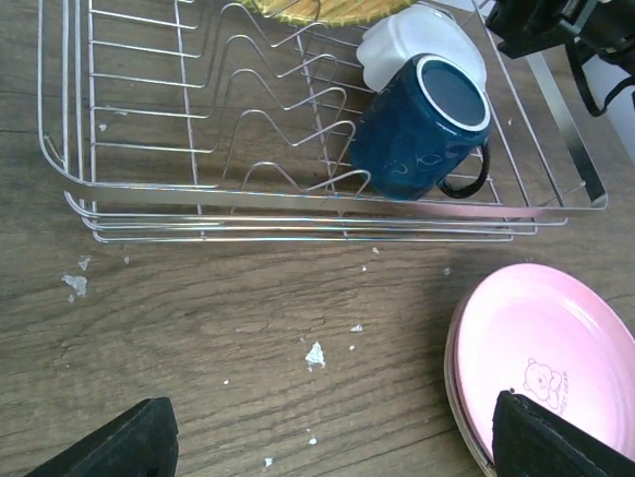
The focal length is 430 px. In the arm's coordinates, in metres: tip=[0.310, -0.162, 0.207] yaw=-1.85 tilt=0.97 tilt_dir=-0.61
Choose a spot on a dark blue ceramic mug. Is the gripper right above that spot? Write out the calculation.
Dark blue ceramic mug: pixel (428, 119)
Going straight down, the gripper lands at: (195, 456)
Offset right in the picture ≈ 0.113 m
Offset up in the picture ≈ 0.213 m
Picture right, in the arm's axes = (cos(yaw), sin(yaw)) = (cos(-1.85), sin(-1.85)) = (-0.276, -0.961)
Picture up, in the arm's axes = (-sin(yaw), cos(yaw)) = (0.961, -0.276)
Move = offset right * picture right + offset up * picture up = 0.113 * (-0.276, -0.961) + 0.213 * (0.961, -0.276) = (0.174, -0.167) m
New position = tip + move = (0.310, -0.162) + (0.174, -0.167) = (0.484, -0.329) m
Distance to move = sqrt(0.174^2 + (-0.167)^2) = 0.241 m
Lined up (within 0.02 m)? 0.241 >= 0.02, so no
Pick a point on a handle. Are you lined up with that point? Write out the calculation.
Handle: pixel (464, 191)
Going straight down, the gripper lands at: (195, 456)
Offset right in the picture ≈ 0.199 m
Offset up in the picture ≈ 0.219 m
Picture right, in the arm's axes = (cos(yaw), sin(yaw)) = (cos(-1.85), sin(-1.85)) = (-0.276, -0.961)
Picture up, in the arm's axes = (-sin(yaw), cos(yaw)) = (0.961, -0.276)
Move = offset right * picture right + offset up * picture up = 0.199 * (-0.276, -0.961) + 0.219 * (0.961, -0.276) = (0.156, -0.252) m
New position = tip + move = (0.310, -0.162) + (0.156, -0.252) = (0.466, -0.414) m
Distance to move = sqrt(0.156^2 + (-0.252)^2) = 0.296 m
Lined up (within 0.02 m)? 0.296 >= 0.02, so no
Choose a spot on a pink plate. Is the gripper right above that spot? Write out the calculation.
Pink plate: pixel (539, 335)
Going straight down, the gripper lands at: (195, 456)
Offset right in the picture ≈ 0.274 m
Offset up in the picture ≈ 0.098 m
Picture right, in the arm's axes = (cos(yaw), sin(yaw)) = (cos(-1.85), sin(-1.85)) = (-0.276, -0.961)
Picture up, in the arm's axes = (-sin(yaw), cos(yaw)) = (0.961, -0.276)
Move = offset right * picture right + offset up * picture up = 0.274 * (-0.276, -0.961) + 0.098 * (0.961, -0.276) = (0.019, -0.290) m
New position = tip + move = (0.310, -0.162) + (0.019, -0.290) = (0.329, -0.452) m
Distance to move = sqrt(0.019^2 + (-0.290)^2) = 0.291 m
Lined up (within 0.02 m)? 0.291 >= 0.02, so no
